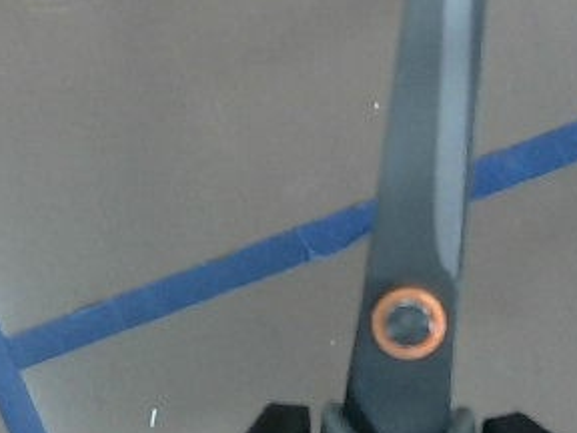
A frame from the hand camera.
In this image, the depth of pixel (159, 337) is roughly 258 millimetres.
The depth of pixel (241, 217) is 251 millimetres.
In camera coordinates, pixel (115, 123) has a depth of 250 millimetres.
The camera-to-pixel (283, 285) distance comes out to 253 millimetres.
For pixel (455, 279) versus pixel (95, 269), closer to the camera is pixel (455, 279).
